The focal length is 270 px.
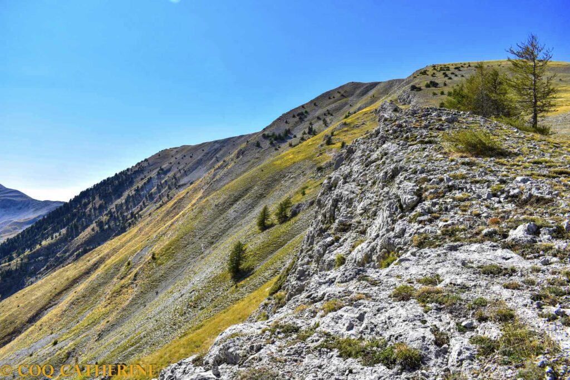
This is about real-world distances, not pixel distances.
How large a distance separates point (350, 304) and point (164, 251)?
77.2 meters

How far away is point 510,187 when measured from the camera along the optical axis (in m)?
13.1

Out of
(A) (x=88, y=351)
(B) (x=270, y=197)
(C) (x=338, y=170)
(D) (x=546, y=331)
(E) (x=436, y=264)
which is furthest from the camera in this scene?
(B) (x=270, y=197)

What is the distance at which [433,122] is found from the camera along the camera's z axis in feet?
84.7

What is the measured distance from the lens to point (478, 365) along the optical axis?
253 inches

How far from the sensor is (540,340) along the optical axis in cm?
628

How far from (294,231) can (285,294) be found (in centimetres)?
2893

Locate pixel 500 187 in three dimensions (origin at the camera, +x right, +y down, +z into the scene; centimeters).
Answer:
(1084, -11, 1338)

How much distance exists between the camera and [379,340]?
326 inches

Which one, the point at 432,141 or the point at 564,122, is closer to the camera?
the point at 432,141

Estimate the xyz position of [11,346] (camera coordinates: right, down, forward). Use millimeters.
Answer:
(-82360, 47254, 79938)

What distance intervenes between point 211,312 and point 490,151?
3822 cm

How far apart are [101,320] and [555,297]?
77724mm

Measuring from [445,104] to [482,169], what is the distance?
50.4 meters

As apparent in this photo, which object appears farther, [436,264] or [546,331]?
[436,264]

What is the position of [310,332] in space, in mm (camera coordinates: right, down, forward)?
(952, 5375, 9977)

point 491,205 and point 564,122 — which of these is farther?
point 564,122

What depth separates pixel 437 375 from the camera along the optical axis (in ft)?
21.7

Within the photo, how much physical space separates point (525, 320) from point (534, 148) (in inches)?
633

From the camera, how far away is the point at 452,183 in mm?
15250

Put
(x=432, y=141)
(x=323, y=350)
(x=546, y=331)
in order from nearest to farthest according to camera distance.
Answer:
1. (x=546, y=331)
2. (x=323, y=350)
3. (x=432, y=141)

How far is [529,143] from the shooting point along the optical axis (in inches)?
744

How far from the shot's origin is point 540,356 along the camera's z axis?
232 inches
